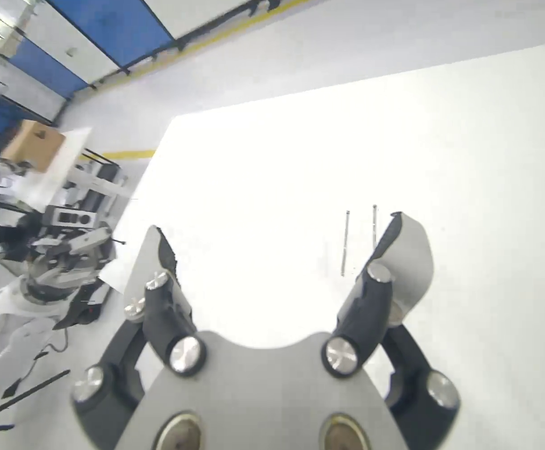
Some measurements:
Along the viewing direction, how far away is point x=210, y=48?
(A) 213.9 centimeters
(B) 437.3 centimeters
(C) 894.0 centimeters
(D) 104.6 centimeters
A
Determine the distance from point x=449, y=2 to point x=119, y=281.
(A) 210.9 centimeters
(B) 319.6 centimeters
A
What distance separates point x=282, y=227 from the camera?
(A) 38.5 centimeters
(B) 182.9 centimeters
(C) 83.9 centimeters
A
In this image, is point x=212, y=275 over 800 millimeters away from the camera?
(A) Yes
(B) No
B
